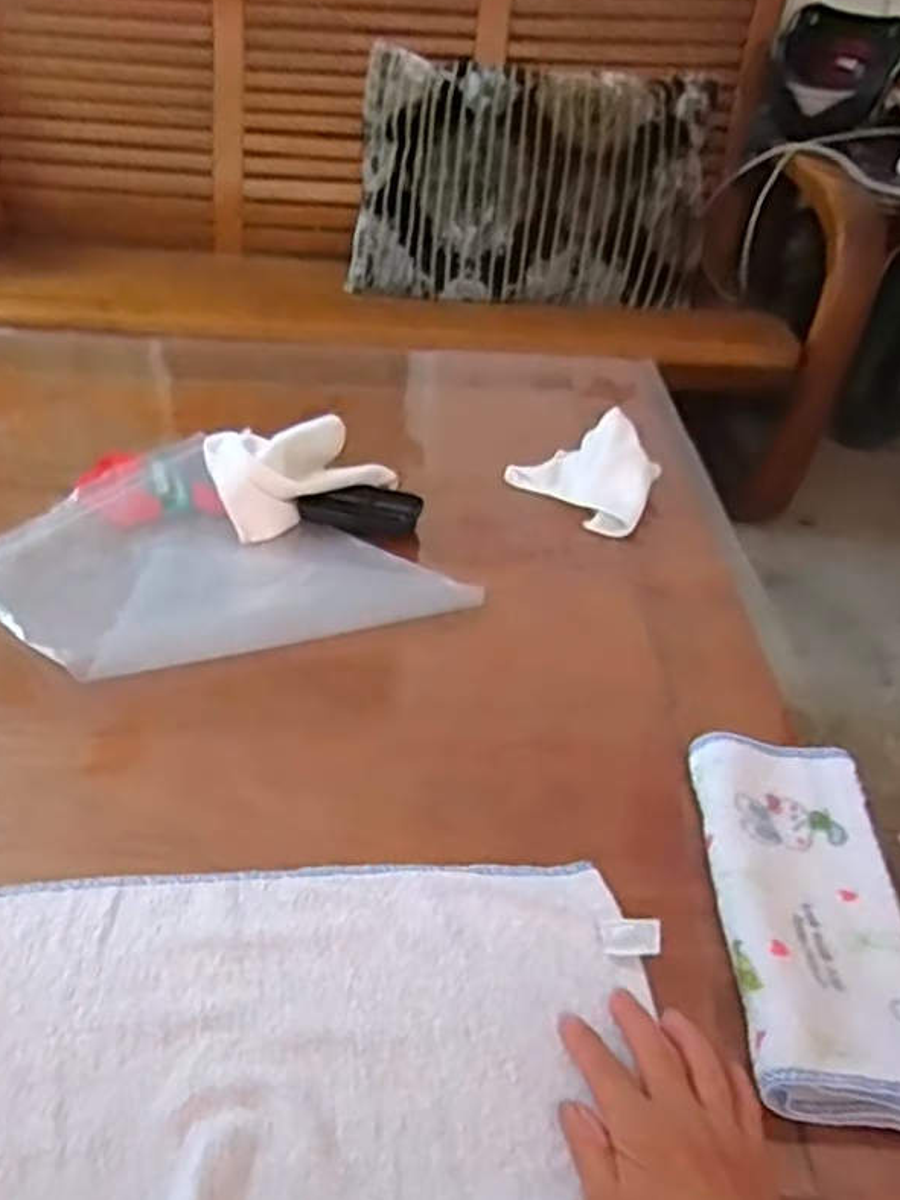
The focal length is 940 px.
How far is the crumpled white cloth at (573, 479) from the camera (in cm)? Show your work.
Opposite edges: (512, 488), (631, 421)
Physical size ~ 12.8 cm
Apparent size = sqrt((631 - 512)**2 + (488 - 421)**2) = 137 px
Distance from the camera = focal length * physical size / apparent size = 940 * 12.8 / 137 = 87.8 cm
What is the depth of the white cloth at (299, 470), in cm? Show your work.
Opposite edges: (237, 536), (393, 471)
Physical size ~ 15.6 cm
Apparent size = sqrt((393 - 237)**2 + (536 - 471)**2) = 169 px
Distance from the camera = focal length * physical size / apparent size = 940 * 15.6 / 169 = 86.8 cm
